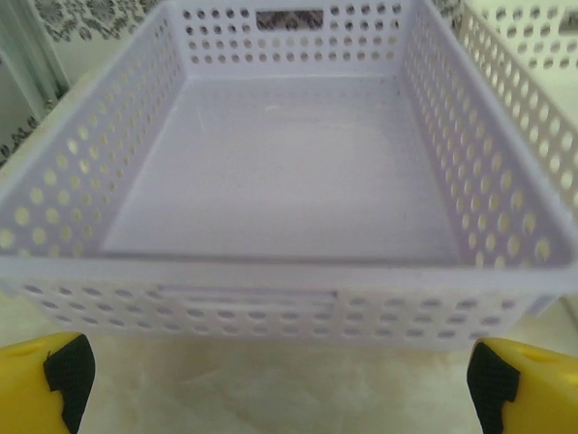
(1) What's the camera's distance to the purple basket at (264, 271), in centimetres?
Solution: 14.0 centimetres
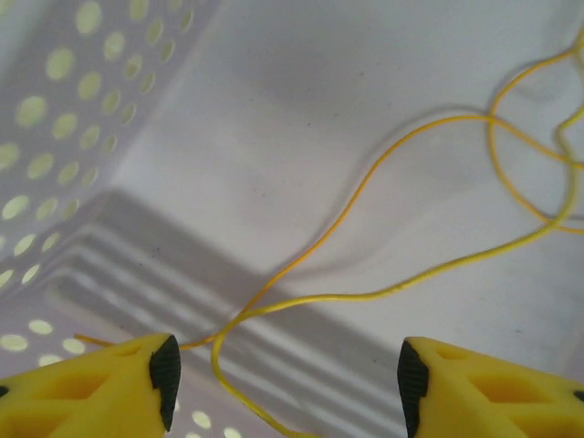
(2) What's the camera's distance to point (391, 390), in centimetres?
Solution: 17.3 centimetres
